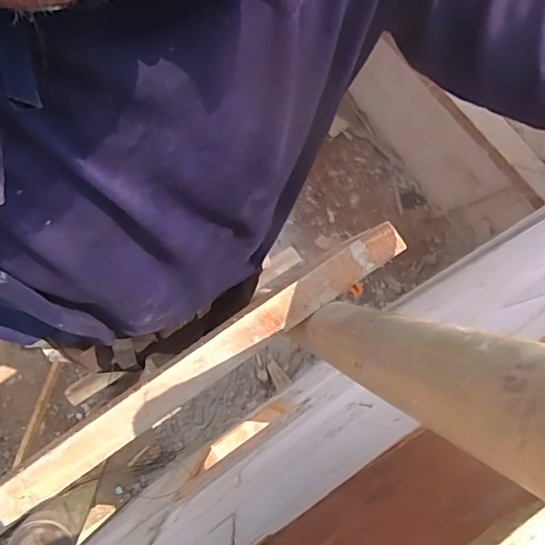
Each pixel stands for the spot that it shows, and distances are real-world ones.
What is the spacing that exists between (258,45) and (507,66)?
5.07 inches

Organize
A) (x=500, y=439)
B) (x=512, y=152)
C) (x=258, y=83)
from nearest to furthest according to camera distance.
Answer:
(x=500, y=439) < (x=258, y=83) < (x=512, y=152)

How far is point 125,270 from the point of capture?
1.051 feet

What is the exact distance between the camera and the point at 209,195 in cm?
31.6

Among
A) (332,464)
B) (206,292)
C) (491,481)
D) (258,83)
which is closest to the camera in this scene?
(258,83)

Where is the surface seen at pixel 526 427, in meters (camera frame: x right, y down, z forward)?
(0.092, 0.056, 0.178)

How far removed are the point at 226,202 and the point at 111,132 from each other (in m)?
0.121

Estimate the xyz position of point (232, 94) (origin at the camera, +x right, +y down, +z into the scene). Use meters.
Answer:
(-0.020, -0.087, 0.243)

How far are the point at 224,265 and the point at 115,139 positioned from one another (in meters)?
0.261

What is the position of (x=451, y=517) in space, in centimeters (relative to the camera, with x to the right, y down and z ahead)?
(10.9, 15.1, 29.6)

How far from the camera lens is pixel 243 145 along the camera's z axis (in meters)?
0.284

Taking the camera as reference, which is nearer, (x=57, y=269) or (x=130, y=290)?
(x=57, y=269)

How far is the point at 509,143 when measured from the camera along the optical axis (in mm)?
2380

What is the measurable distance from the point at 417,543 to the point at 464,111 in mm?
2512

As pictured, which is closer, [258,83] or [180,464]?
[258,83]

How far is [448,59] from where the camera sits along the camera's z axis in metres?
0.277

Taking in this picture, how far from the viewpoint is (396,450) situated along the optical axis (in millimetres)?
464

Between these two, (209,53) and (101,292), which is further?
(101,292)

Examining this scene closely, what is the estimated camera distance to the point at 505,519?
0.213 m

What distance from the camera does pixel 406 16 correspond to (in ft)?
0.894

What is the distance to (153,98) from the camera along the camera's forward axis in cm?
21.5

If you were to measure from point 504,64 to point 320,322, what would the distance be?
0.249 m

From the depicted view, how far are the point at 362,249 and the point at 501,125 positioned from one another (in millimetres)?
2263
